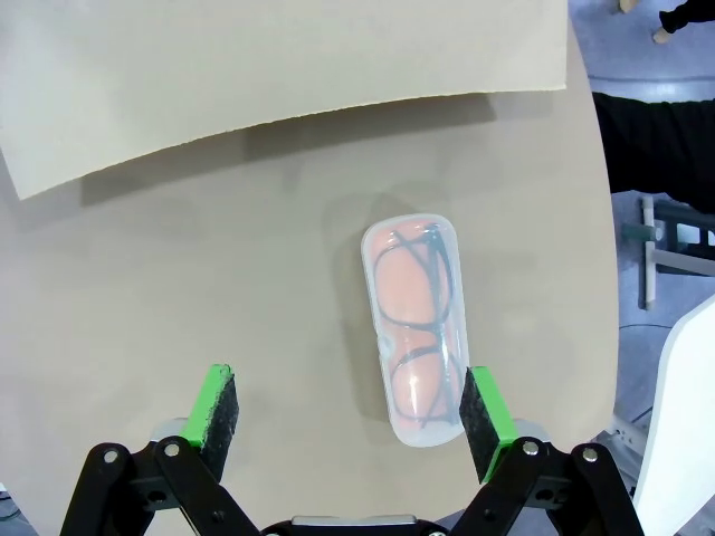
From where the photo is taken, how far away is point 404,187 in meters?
0.262

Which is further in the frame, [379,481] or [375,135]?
[379,481]

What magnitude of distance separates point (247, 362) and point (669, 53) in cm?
228.3

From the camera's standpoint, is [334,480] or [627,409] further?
[627,409]

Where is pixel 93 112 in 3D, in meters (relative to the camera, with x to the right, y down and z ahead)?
(-0.129, -0.080, 0.157)

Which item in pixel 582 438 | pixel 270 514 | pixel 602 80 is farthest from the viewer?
pixel 602 80

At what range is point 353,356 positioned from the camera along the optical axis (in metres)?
0.277

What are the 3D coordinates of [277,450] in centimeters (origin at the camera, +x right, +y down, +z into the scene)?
(-5.9, 12.9, 27.7)

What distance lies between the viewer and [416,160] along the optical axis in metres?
0.260

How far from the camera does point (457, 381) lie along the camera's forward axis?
300 millimetres

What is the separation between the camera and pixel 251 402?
0.266m

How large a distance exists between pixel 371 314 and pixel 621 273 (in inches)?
61.05

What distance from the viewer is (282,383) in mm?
268

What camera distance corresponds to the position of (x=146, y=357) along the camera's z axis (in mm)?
243

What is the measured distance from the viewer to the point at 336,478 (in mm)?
293

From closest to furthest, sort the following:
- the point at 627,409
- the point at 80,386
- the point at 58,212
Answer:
the point at 58,212 < the point at 80,386 < the point at 627,409

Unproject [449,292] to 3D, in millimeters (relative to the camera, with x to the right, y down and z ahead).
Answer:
(65, 11, 284)

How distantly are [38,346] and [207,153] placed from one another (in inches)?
7.25

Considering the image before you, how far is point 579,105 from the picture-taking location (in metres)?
0.283

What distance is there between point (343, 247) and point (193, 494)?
0.198m

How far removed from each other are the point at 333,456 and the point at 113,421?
0.551ft

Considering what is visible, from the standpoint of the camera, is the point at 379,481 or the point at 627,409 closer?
the point at 379,481

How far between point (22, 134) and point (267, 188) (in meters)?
0.151
